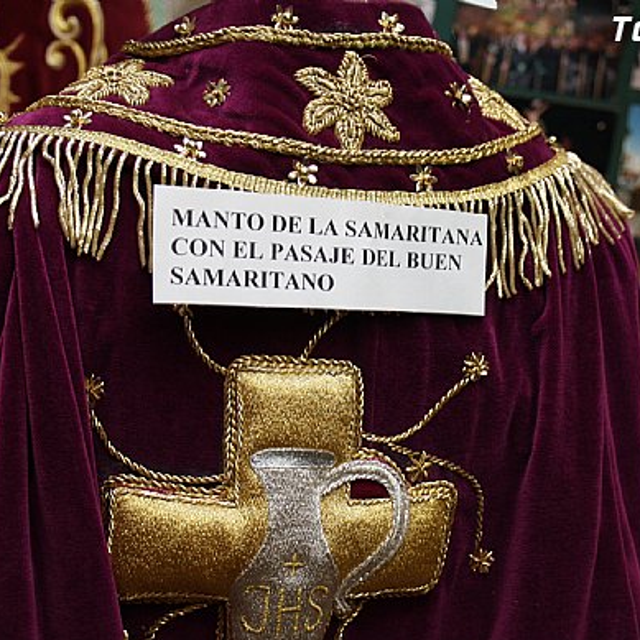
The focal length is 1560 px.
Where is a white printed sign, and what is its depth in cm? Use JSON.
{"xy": [316, 252], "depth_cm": 93.1}
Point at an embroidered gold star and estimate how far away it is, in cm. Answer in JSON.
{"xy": [119, 83], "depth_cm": 93.4}
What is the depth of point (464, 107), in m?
1.008
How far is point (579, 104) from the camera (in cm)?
158.8
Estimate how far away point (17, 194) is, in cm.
86.9
